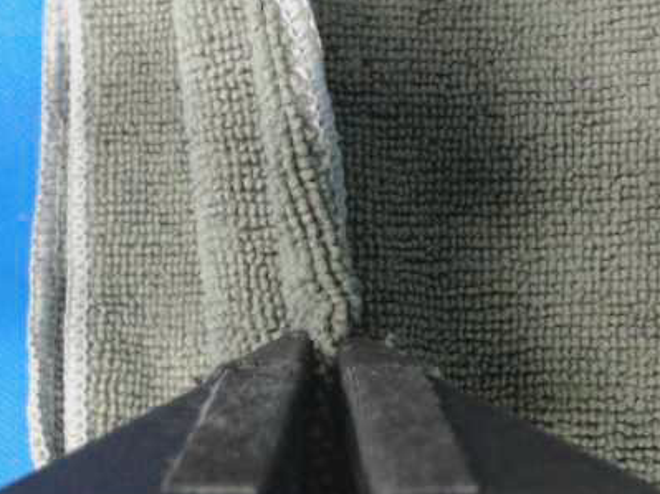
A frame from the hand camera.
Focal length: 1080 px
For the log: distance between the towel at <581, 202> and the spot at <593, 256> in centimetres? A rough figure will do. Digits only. 1
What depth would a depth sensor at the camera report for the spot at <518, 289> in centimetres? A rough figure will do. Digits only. 18
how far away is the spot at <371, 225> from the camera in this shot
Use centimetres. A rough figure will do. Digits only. 18
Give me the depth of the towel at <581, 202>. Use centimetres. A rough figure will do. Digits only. 18
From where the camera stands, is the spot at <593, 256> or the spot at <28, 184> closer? spot at <593, 256>
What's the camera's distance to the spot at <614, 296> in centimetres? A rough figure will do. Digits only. 18
